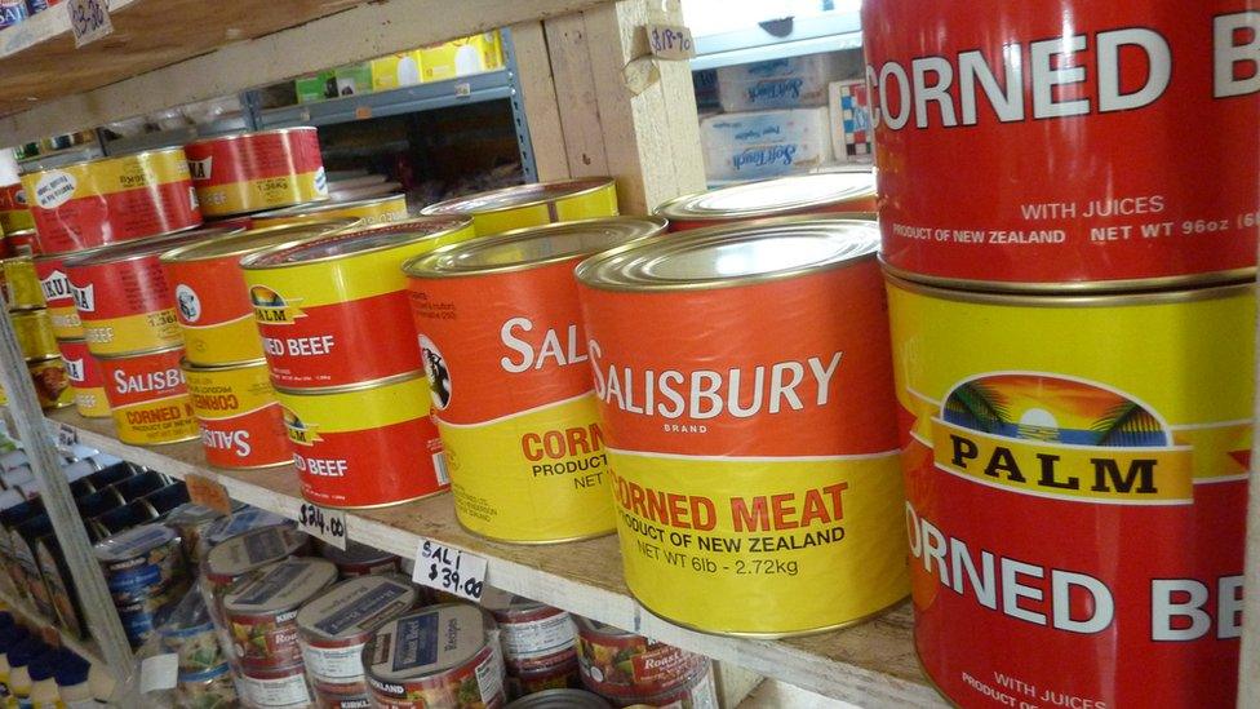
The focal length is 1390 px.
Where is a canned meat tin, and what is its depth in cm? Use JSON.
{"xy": [751, 422], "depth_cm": 62.1}
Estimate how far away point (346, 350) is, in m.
0.856
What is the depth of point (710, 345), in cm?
61.5
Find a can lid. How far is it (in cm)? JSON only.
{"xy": [733, 255], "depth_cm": 70.5}
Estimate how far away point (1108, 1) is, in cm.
47.8
